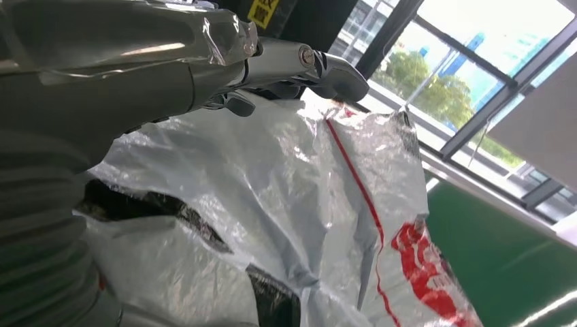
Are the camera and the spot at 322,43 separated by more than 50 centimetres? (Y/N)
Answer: N.
